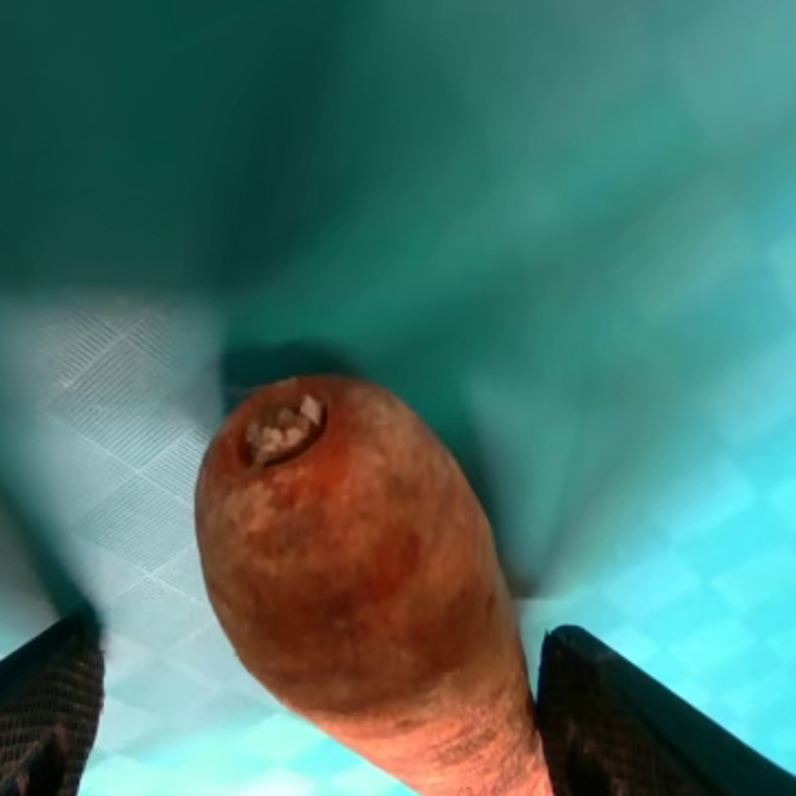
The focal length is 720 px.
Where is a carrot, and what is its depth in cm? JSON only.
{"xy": [354, 584], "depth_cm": 6.6}
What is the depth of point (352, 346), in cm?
7.3
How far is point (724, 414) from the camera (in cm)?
8.3
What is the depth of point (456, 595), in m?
0.07
